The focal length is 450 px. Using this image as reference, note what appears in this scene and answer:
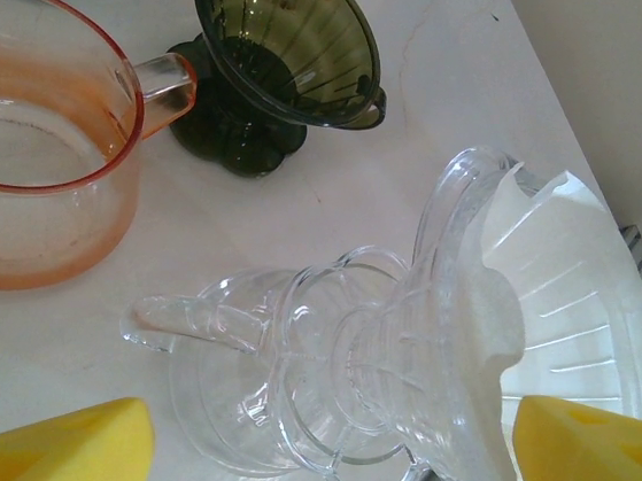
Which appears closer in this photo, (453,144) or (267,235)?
(267,235)

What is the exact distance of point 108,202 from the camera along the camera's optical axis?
23.1 cm

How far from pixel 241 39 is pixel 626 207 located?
611 mm

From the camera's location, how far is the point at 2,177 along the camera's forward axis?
208mm

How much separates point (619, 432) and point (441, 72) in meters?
0.428

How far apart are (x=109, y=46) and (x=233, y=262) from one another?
0.430 feet

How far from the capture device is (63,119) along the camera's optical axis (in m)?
0.229

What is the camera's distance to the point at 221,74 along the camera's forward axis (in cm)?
24.3

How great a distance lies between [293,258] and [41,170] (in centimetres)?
14.3

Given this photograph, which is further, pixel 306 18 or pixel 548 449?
pixel 306 18

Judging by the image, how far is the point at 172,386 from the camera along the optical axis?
22.4 centimetres

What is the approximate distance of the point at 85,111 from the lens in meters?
0.226

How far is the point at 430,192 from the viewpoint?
384 millimetres

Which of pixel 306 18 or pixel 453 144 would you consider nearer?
pixel 306 18

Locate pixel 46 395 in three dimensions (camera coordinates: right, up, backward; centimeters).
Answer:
(-11.9, -6.7, -19.4)

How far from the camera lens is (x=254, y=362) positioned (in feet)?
0.828

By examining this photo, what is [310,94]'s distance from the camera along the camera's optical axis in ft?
0.908

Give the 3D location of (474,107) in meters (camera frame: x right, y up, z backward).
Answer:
(0.158, 0.137, -0.465)

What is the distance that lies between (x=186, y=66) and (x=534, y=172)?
42.4 centimetres

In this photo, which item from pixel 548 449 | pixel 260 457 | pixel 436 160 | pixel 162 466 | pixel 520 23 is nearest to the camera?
pixel 548 449

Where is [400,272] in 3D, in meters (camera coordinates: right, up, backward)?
(0.058, -0.024, -0.332)

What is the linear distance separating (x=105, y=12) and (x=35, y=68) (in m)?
0.084

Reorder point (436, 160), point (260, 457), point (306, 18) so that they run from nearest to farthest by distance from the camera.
point (260, 457) → point (306, 18) → point (436, 160)
